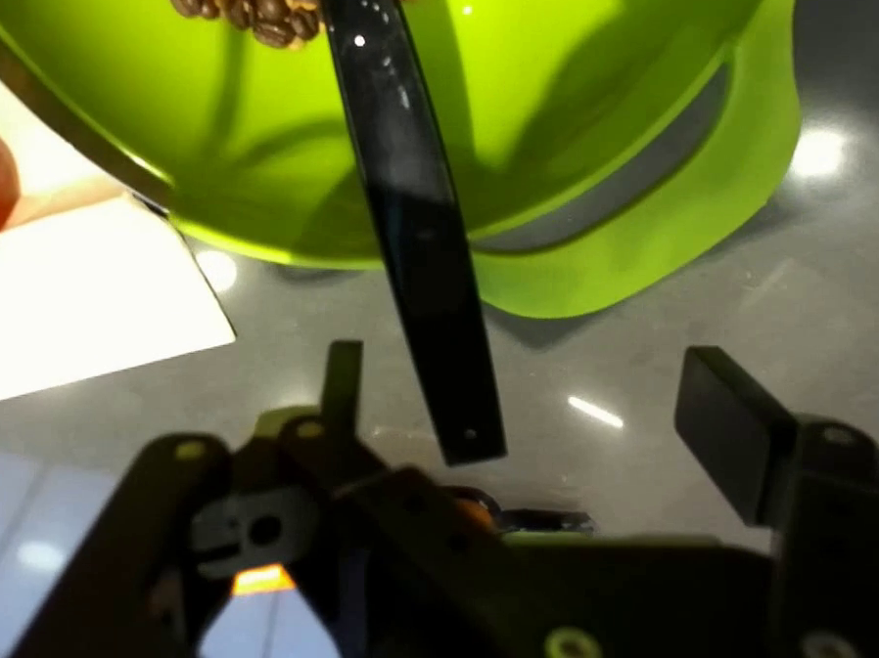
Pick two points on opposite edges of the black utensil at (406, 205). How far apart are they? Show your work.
Physical size ≈ 2.1 cm
Endpoints: (371, 215), (455, 193)
Size in the image = √((455 - 371)² + (215 - 193)²) = 87 px
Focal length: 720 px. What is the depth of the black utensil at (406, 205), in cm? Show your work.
Distance = focal length · physical size / size in the image = 720 · 2.1 / 87 = 17.4 cm
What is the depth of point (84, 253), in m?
0.28
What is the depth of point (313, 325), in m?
0.30
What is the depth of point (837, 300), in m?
0.29
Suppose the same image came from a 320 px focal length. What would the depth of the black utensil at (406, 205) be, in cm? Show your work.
Distance = focal length · physical size / size in the image = 320 · 2.1 / 87 = 7.7 cm
